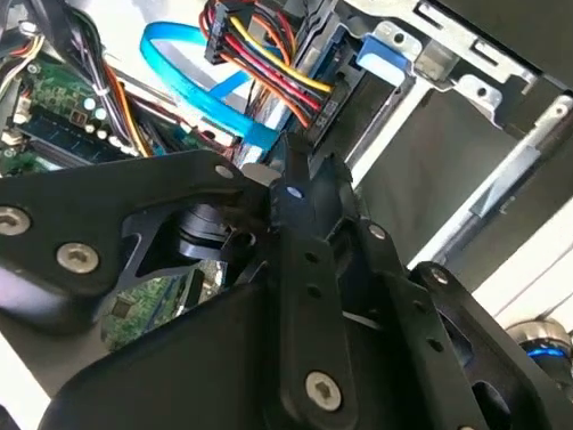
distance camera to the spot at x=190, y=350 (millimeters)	71
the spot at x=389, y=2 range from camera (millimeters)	133
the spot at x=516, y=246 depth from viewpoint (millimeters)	172
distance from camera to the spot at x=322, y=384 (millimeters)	69
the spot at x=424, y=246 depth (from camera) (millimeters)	184
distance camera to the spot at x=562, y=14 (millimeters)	129
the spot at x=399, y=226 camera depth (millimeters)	260
